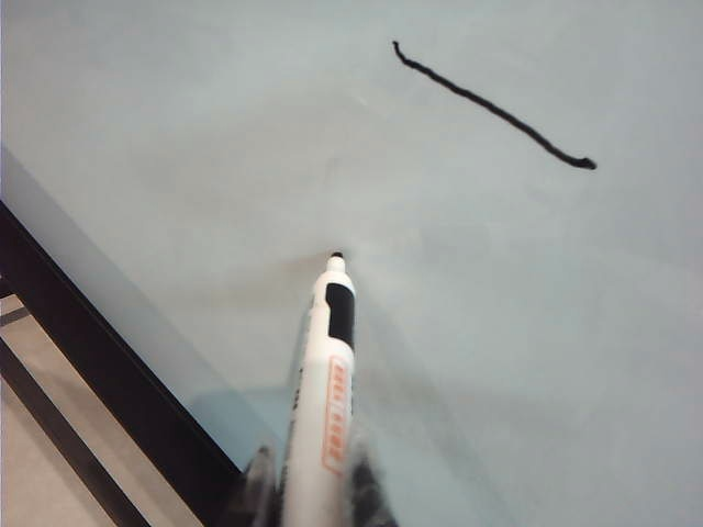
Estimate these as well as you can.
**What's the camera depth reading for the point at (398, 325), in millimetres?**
About 187 millimetres

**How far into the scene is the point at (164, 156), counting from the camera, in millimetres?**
About 247 millimetres

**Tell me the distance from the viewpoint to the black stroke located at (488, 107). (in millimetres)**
About 135 millimetres

